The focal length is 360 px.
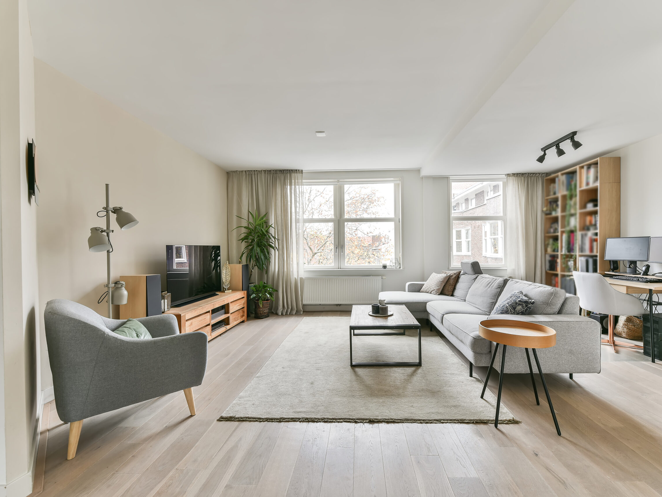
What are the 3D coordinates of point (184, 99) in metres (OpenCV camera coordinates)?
(-1.29, -1.33, 3.21)

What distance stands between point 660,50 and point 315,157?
3886mm

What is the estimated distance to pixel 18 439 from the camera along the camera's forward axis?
1629 mm

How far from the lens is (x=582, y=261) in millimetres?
4995

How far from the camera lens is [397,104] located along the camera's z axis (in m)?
3.32

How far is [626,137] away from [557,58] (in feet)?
8.82

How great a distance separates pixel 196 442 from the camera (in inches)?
81.2

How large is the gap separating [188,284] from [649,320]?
16.2 feet

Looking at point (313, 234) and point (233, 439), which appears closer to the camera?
point (233, 439)

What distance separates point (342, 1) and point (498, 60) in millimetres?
1272

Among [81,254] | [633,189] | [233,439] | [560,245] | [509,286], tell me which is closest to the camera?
[233,439]

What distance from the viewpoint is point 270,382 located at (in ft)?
9.58

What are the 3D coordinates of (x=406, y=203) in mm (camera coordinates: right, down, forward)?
(1347, -790, 6210)

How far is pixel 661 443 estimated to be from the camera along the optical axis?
1885mm

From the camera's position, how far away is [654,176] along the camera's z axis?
13.4ft

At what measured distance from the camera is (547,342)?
2.02m

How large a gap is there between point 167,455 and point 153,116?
3116mm

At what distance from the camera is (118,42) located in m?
2.35

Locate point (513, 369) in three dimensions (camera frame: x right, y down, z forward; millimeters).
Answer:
(1384, 915, 2637)

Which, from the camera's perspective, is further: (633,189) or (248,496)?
(633,189)

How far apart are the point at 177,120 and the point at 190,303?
206 cm

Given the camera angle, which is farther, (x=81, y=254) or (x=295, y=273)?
(x=295, y=273)

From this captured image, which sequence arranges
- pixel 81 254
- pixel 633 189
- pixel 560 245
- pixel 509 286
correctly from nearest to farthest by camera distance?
pixel 81 254 < pixel 509 286 < pixel 633 189 < pixel 560 245
